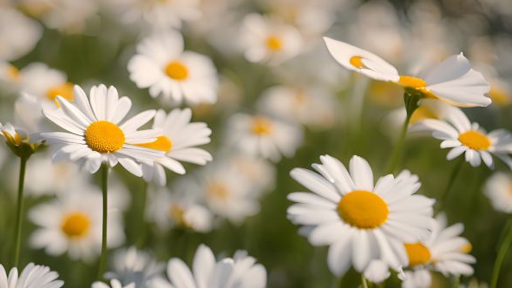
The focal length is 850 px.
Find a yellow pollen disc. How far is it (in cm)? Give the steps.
Location: (363, 209)
Edge pixels: (338, 205), (388, 213)
Apparent span = √((388 - 338)² + (213 - 205)²) = 51 px
Real span ≈ 1.5 cm
Depth = focal length × real span / apparent span = 850 × 1.5 / 51 = 25.0 cm
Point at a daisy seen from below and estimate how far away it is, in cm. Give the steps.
Location: (428, 84)
Edge pixels: (329, 51), (489, 91)
Apparent span = √((489 - 329)² + (91 - 51)²) = 165 px
Real span ≈ 5.7 cm
Depth = focal length × real span / apparent span = 850 × 5.7 / 165 = 29.4 cm
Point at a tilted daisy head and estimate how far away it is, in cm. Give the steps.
Location: (360, 212)
Edge pixels: (289, 195), (428, 230)
Apparent span = √((428 - 289)² + (230 - 195)²) = 143 px
Real span ≈ 4.3 cm
Depth = focal length × real span / apparent span = 850 × 4.3 / 143 = 25.6 cm
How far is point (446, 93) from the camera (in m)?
0.286
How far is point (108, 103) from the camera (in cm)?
29.3
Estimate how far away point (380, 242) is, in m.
0.252
